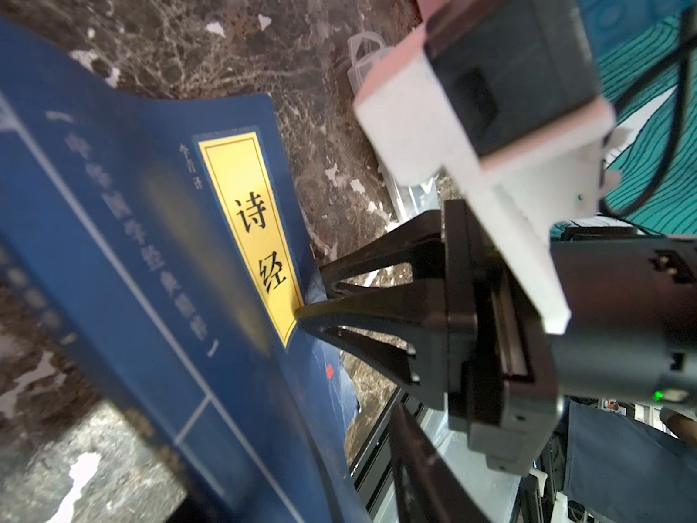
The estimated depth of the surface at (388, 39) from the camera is 21 cm.
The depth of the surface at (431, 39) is 6 cm.
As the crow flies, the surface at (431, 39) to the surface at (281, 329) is 12 cm.
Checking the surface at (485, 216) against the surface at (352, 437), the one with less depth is the surface at (485, 216).
